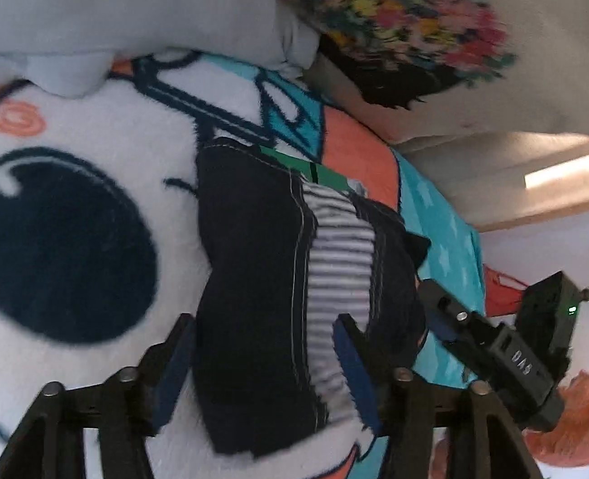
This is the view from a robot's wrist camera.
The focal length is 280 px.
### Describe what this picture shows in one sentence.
A robot gripper or hand-held gripper is poised over a dark folded fabric item lying on a colourful printed cloth, with a floral cushion behind it.

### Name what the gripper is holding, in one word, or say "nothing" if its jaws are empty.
Nothing

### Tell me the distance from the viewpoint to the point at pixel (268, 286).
4.8 inches

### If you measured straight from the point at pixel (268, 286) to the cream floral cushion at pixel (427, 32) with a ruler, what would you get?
6.7 inches

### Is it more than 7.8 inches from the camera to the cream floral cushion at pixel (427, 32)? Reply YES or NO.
NO

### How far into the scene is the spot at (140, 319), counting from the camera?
4.3 inches

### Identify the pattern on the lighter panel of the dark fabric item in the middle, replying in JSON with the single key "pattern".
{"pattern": "stripes"}

